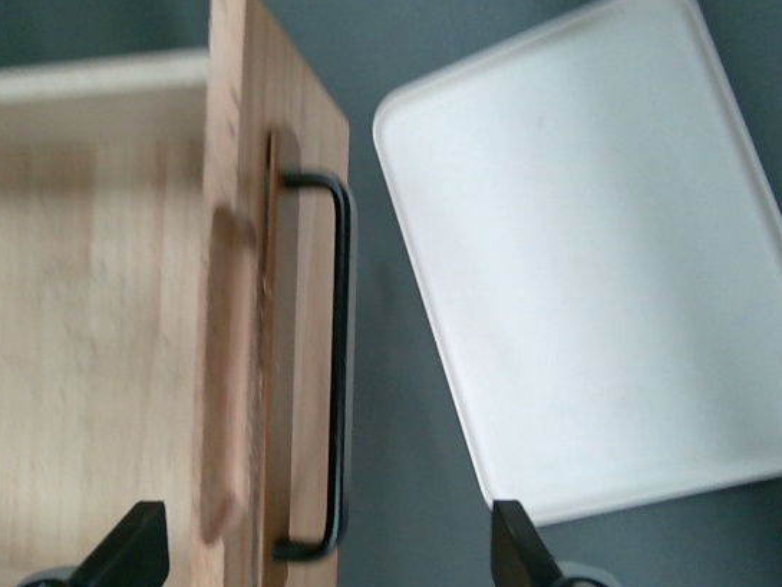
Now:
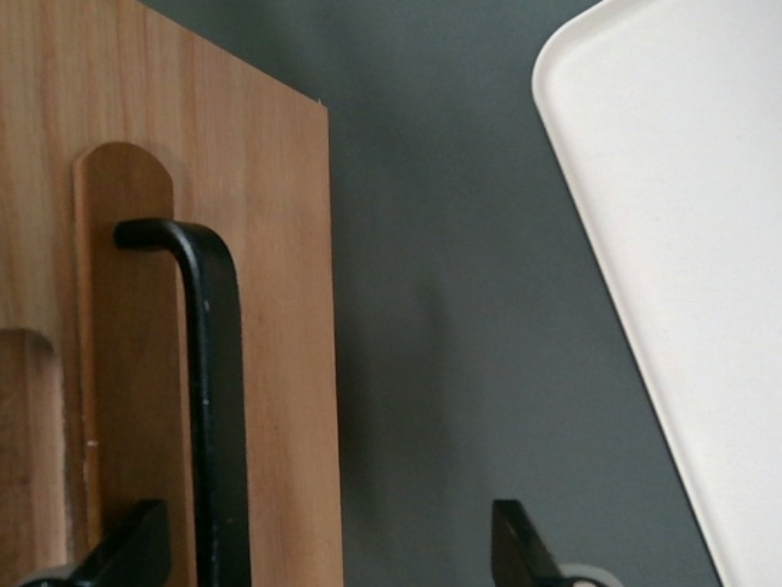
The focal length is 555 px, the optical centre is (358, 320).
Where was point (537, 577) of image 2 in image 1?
on the gripper
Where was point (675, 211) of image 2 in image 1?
[449, 224]
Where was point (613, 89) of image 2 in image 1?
[417, 142]
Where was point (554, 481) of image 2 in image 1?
[368, 407]
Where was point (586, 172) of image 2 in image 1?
[398, 194]
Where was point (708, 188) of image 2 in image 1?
[468, 211]
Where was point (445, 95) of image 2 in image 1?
hidden
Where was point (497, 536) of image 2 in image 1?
on the gripper
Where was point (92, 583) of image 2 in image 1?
on the gripper
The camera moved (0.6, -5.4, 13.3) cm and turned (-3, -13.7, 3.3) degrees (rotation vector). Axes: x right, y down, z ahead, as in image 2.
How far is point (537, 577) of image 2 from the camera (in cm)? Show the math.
Same point in image 1: it moves with the camera, so can't triangulate
Depth by eye ≈ 10.4 cm
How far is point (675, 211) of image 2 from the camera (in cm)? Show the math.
Same point in image 1: (449, 224)
Lens distortion: small
With the camera's turn undone = (449, 224) rotated by (3, 13.7, -3.3) degrees = (588, 176)
Parallax in x = 588 - 675 = -87 px
Pixels from centre = 588 - 358 = 230 px
Depth = (focal length * move right - pixels from centre * move ahead) / parallax = (555 * 0.6 - 230 * 13.3) / (-87) = (333 - 3059) / (-87) = -2726 / (-87) = 31.3 cm
